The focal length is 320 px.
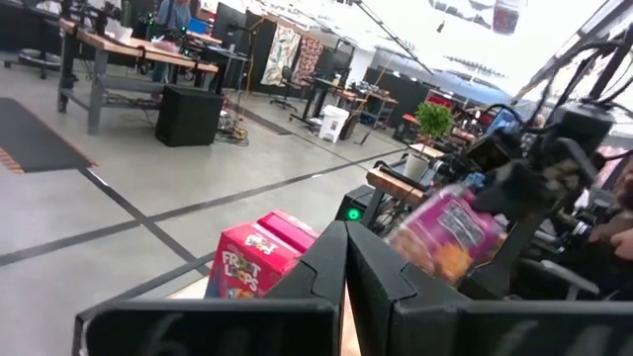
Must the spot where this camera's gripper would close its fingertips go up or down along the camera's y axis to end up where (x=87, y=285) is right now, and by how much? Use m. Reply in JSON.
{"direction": "down", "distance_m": 0.480}

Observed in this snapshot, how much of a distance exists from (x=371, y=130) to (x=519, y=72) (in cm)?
246.7

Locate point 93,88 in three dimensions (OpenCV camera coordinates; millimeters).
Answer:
(-1990, -815, 2803)

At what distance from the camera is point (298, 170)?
396.7 centimetres

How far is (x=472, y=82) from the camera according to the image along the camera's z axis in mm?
5095

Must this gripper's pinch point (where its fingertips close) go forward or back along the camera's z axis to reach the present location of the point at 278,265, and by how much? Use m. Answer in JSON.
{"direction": "forward", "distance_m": 0.167}

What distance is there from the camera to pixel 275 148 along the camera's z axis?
14.524ft

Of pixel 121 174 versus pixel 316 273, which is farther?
pixel 121 174

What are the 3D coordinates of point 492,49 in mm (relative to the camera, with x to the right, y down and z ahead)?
(2670, -2012, 4883)

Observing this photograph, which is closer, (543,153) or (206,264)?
(543,153)

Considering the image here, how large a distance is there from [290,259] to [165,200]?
2383 millimetres

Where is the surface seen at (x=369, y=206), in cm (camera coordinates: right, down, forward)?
(30.6, 15.3, 193.0)

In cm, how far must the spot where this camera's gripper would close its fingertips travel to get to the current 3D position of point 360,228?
1.3

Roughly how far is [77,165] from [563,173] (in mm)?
2913

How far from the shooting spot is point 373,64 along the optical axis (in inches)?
217.56

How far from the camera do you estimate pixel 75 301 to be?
142.1 cm

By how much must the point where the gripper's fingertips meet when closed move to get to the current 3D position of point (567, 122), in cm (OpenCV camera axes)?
(29.5, -9.1, 27.8)

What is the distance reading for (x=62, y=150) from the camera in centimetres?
249.7

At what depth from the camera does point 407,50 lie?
208.24 inches

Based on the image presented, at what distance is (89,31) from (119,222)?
68.91 inches

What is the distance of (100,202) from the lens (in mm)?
2107

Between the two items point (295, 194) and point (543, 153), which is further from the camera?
point (295, 194)

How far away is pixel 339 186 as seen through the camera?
13.144 feet

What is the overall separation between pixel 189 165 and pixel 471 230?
3068 millimetres

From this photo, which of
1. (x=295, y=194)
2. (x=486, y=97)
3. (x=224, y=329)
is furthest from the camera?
(x=486, y=97)

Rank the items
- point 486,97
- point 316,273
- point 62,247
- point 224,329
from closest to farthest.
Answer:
point 224,329, point 316,273, point 62,247, point 486,97

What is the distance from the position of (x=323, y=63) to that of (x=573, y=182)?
18.394 ft
